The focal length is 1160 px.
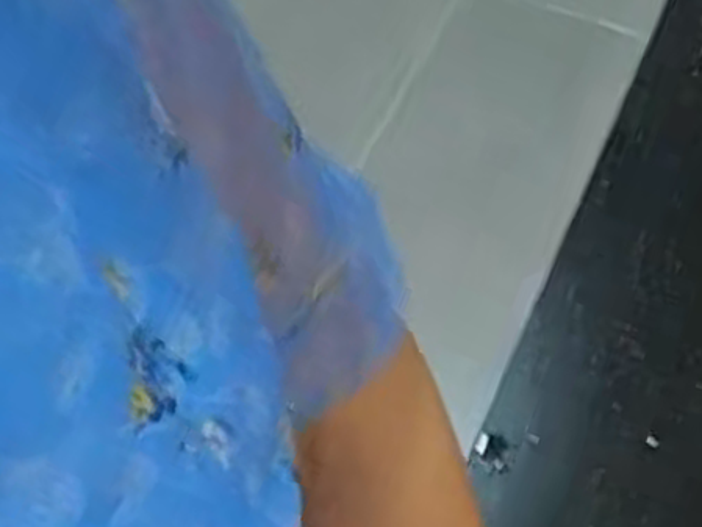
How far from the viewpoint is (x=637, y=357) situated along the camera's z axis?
62.9 cm

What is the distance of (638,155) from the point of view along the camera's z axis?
635 mm

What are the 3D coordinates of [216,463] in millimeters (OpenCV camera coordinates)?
(-25, 37, 220)

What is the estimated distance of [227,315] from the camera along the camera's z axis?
246 mm

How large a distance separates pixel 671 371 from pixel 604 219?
0.303ft

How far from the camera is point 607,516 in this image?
1.977 feet

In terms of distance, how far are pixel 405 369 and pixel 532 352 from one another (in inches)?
10.75

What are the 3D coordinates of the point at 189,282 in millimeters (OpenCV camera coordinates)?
(-32, 4, 238)

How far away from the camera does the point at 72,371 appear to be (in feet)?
0.639

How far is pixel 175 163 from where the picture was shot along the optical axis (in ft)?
0.769

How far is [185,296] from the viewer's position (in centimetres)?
23.7

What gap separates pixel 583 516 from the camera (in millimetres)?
604

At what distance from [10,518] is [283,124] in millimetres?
149

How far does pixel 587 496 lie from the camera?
60.7 cm

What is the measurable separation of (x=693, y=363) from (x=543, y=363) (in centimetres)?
8.7

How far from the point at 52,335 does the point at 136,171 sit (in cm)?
4.2

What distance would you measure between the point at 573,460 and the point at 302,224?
0.355m

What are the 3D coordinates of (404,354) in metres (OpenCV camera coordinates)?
(0.017, 0.028, 0.361)
